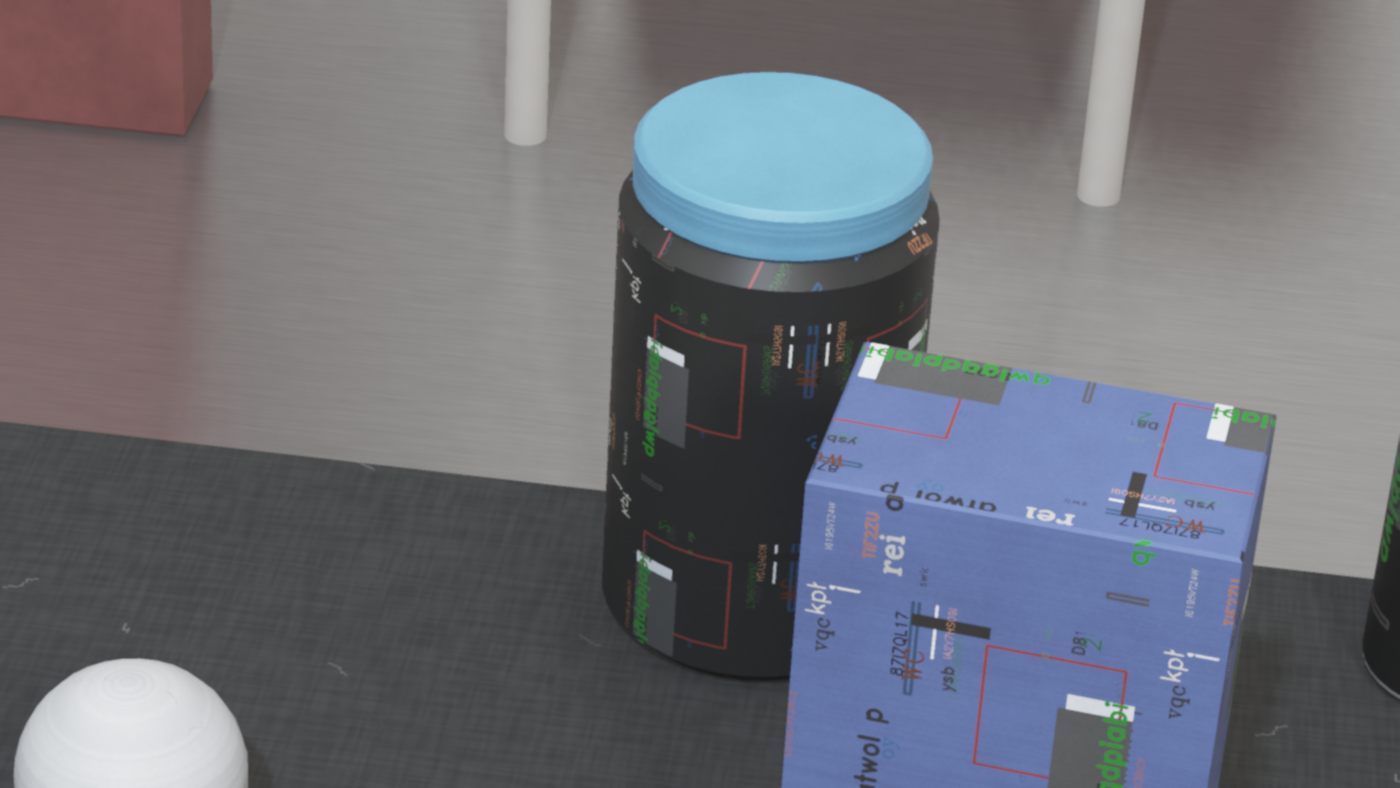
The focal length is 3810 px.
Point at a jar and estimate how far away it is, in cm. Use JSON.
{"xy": [748, 344], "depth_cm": 95.7}
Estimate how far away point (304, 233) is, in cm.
240.3
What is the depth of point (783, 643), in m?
1.008
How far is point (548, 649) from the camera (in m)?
1.028
